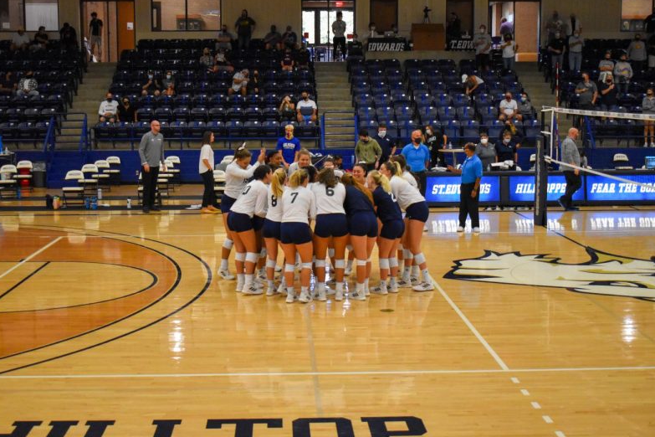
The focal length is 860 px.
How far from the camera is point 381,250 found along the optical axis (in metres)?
11.0

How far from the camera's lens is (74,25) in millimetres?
31267

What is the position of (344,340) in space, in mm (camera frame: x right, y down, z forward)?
(176, 1285, 9140)

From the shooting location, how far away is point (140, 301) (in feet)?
35.6

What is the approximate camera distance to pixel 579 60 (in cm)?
2910

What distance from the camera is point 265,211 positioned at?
10928 millimetres

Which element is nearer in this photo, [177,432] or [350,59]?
[177,432]

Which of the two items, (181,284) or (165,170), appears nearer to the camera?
(181,284)

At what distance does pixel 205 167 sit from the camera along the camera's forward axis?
1813 centimetres

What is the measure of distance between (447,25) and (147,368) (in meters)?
25.1

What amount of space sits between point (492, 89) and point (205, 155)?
40.6 feet

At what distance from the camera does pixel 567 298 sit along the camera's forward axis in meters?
10.9

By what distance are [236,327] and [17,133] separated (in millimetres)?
18303

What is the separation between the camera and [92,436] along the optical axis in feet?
21.6

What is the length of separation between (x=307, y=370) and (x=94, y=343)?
243 cm

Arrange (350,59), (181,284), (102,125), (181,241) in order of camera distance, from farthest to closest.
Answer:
(350,59) → (102,125) → (181,241) → (181,284)

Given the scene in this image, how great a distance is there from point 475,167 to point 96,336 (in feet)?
26.2

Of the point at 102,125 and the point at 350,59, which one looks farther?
the point at 350,59

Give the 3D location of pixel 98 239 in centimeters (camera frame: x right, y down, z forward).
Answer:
(-407, 38, 1528)

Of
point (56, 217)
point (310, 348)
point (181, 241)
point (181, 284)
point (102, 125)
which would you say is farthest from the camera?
point (102, 125)

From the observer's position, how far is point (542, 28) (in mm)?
31461

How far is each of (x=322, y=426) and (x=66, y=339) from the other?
12.0 feet

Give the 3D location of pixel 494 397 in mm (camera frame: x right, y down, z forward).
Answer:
(1422, 1518, 7386)
